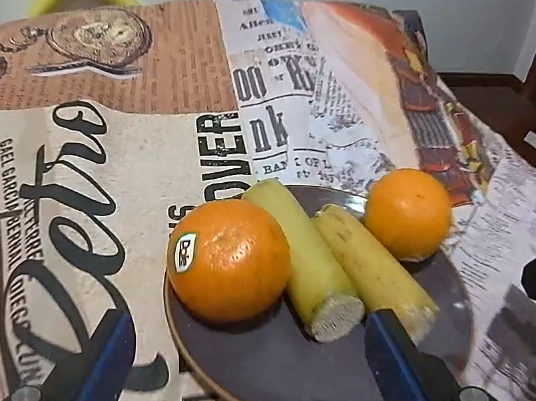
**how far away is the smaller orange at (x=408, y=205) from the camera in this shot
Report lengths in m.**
~0.251 metres

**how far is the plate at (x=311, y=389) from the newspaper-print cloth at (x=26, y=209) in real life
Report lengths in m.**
~0.235 metres

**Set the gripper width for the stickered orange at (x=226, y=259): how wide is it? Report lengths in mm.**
~64 millimetres

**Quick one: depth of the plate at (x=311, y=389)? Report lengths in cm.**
~20.3 centimetres

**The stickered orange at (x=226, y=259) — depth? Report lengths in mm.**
~200 millimetres

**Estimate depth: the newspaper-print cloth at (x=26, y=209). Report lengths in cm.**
~27.6 centimetres

